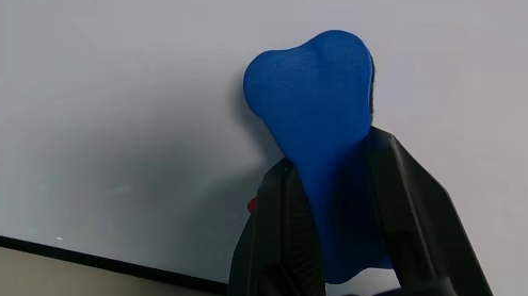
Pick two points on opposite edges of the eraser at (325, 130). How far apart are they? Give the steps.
Physical size ≈ 7.4 cm
Opposite edges: (297, 46), (372, 266)
Size in the image = sqrt((372 - 297)^2 + (266 - 46)^2) = 232 px
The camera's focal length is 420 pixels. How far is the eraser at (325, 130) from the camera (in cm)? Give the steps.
Depth = focal length * physical size / size in the image = 420 * 7.4 / 232 = 13.4 cm
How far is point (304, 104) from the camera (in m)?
0.124
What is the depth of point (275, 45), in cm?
15.4
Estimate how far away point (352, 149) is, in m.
0.124
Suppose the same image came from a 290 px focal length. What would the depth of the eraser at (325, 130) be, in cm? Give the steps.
Depth = focal length * physical size / size in the image = 290 * 7.4 / 232 = 9.2 cm
